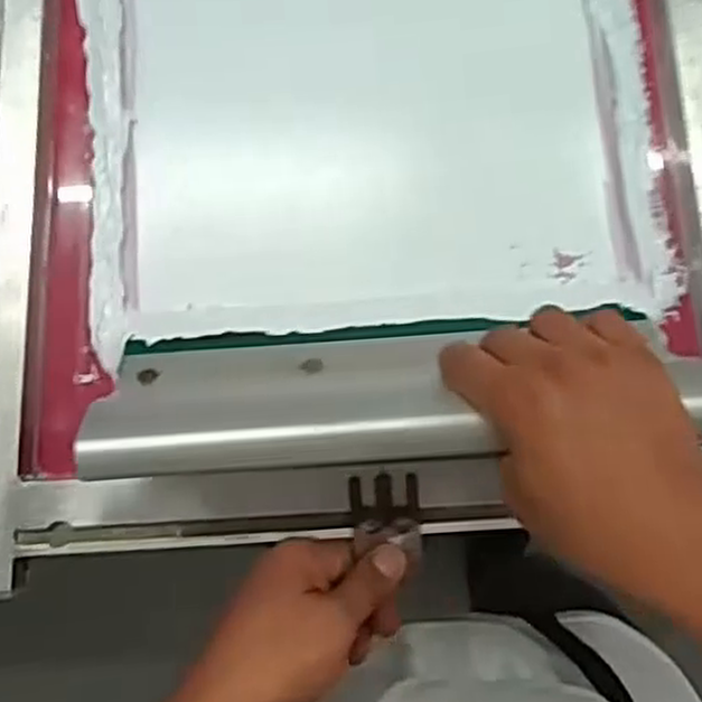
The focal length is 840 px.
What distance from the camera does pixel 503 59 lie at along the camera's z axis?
544 mm

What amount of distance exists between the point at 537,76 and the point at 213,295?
0.258 metres

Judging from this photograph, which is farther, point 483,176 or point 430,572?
point 430,572

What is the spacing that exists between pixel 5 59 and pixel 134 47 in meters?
0.080

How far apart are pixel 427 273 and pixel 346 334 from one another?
81 mm

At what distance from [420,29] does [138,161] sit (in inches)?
8.25

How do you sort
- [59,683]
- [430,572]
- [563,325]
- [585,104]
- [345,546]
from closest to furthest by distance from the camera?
[563,325] → [345,546] → [585,104] → [430,572] → [59,683]

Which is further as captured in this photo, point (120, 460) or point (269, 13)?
point (269, 13)

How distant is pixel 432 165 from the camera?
0.546 m

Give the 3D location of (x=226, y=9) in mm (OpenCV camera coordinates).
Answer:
(-85, -231, 540)

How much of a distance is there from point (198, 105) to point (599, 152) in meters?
0.264

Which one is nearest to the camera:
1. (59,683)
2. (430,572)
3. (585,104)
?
(585,104)

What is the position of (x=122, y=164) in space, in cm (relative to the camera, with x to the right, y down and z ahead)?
(-14.6, -12.0, 52.3)

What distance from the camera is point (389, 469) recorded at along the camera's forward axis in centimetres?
49.1

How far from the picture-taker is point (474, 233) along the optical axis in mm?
541

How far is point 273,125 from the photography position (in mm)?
546

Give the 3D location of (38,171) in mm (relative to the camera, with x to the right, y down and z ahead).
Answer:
(-190, -110, 501)

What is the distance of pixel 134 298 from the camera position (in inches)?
20.40

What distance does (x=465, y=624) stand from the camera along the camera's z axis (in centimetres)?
65.5

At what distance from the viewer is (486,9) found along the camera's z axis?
1.779 ft

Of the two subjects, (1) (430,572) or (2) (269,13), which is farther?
(1) (430,572)

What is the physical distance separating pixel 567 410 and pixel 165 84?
339mm

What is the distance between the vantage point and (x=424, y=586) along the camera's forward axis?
0.674 m
